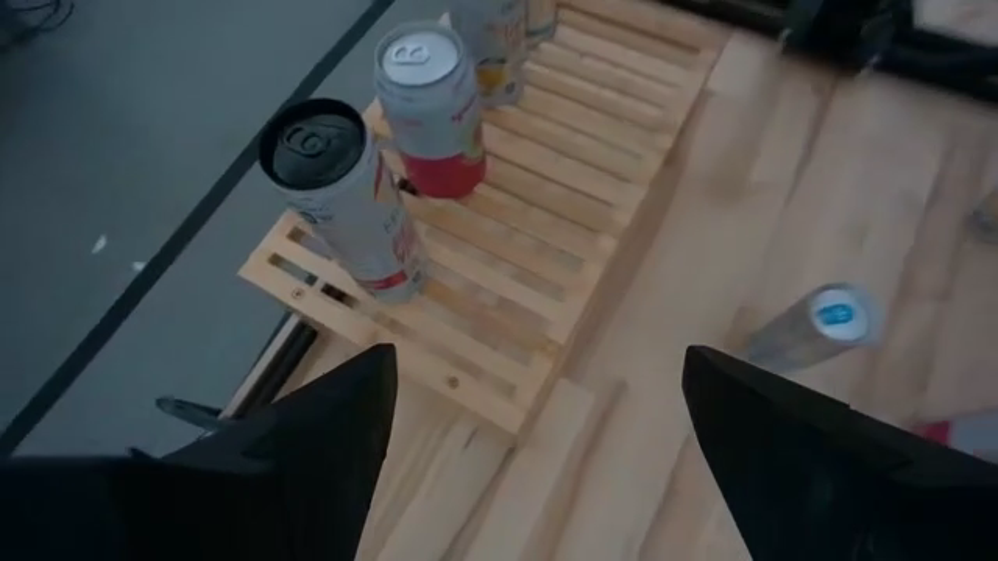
I'm about to grab the grey-white can at 830,324. How wide is it? No need to be exact.
Something like 5 cm.
The grey-white can at 830,324 — depth? No need to be exact.
Around 39 cm.
